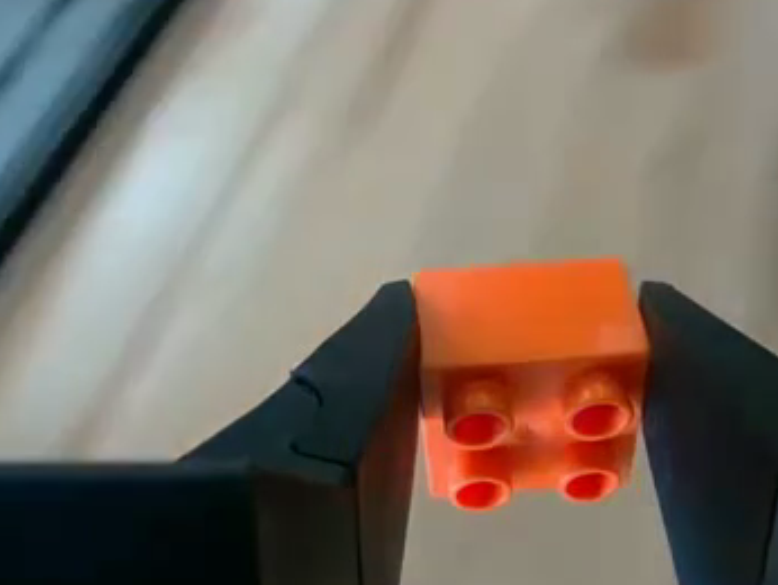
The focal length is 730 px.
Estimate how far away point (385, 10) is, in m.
0.39
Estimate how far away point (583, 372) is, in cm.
9.6
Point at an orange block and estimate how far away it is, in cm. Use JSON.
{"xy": [534, 336], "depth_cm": 9.7}
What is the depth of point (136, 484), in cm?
3.5
